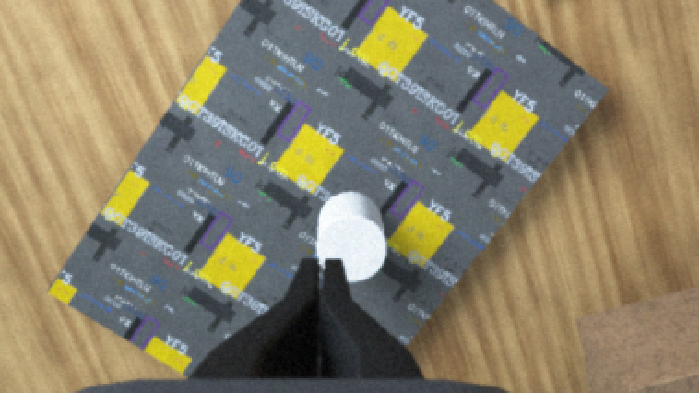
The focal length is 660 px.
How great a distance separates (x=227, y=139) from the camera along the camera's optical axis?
1.015 feet

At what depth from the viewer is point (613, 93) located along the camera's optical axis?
0.321m

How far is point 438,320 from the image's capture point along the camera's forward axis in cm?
35.3

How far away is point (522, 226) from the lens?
0.339m

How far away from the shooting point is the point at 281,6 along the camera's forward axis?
0.961 ft

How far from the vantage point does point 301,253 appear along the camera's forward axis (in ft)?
1.069

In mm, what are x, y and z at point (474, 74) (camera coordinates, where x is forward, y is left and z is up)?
(303, -58, 57)

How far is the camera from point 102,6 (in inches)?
12.02

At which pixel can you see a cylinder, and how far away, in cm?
[353, 235], 28.4 cm

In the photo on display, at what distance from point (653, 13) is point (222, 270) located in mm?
243

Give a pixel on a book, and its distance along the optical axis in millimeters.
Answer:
[323,120], 308 millimeters

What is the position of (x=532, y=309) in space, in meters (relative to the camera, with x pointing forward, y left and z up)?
(0.352, -0.097, -0.059)

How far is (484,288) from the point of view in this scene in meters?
0.348
